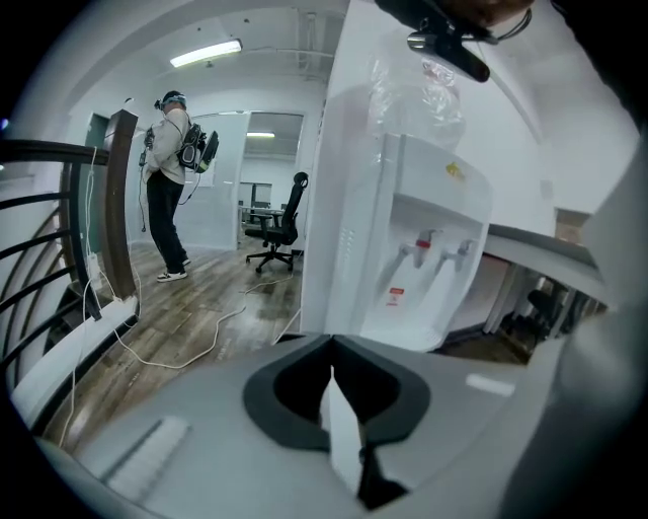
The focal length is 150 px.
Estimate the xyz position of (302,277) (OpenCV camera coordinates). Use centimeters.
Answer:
(-28.4, 17.5, 166.2)

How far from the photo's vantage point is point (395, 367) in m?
0.061

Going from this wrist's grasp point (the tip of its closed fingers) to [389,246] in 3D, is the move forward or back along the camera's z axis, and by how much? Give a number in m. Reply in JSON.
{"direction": "forward", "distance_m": 0.155}

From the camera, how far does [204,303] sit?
36.90 inches

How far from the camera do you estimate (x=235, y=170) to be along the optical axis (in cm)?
197.4

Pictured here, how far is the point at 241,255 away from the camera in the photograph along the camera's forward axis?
2054 mm

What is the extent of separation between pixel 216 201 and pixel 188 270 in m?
1.282

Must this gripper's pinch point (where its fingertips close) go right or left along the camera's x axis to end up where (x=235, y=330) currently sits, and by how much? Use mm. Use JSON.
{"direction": "left", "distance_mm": 554}

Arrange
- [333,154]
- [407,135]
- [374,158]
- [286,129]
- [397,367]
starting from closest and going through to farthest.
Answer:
[397,367] → [407,135] → [374,158] → [333,154] → [286,129]

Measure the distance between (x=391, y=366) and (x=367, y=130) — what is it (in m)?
0.513

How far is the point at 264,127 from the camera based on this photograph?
9.587ft

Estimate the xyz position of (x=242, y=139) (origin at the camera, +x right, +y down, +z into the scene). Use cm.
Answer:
(-133.6, -190.5, 184.4)

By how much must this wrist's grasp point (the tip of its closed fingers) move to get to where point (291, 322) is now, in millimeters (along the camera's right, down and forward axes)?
(-247, 344, 828)

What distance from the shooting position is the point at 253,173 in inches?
176.94

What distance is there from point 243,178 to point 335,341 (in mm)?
5984

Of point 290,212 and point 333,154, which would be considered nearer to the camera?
point 333,154

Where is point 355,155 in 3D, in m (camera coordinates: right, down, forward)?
(0.091, -0.347, 0.442)

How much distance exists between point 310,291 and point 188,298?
1097mm

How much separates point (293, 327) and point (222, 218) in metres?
2.235

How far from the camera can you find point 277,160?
14.633ft

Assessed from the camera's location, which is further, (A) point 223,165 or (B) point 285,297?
(A) point 223,165

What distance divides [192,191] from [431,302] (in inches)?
122.99

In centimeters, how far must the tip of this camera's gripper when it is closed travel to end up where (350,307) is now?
18.3

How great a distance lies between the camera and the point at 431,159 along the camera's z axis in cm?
19.1

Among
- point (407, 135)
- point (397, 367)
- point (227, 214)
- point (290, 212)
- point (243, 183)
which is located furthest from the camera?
point (243, 183)

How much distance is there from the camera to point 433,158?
0.191 meters

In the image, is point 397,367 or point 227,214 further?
point 227,214
